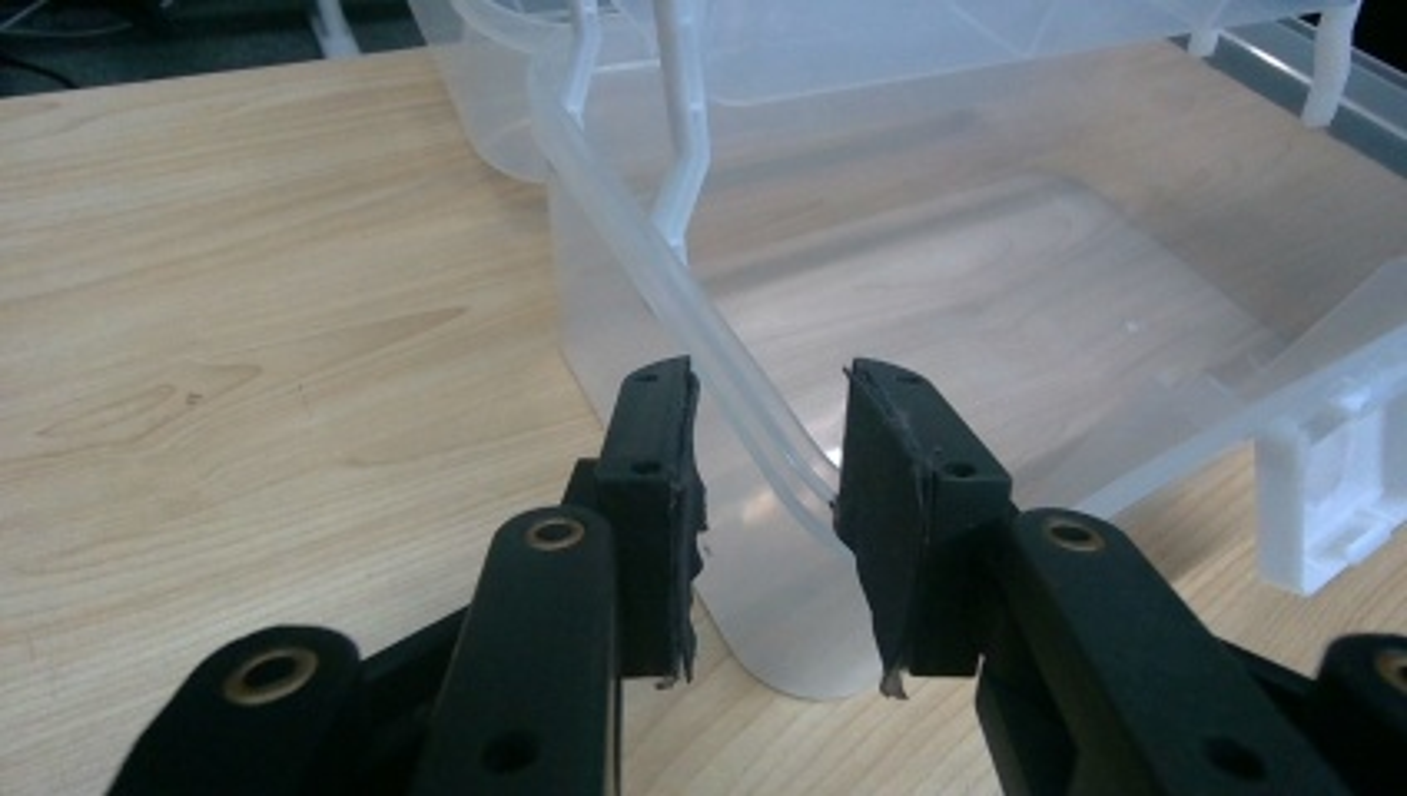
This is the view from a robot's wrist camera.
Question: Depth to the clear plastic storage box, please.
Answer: 34.6 cm.

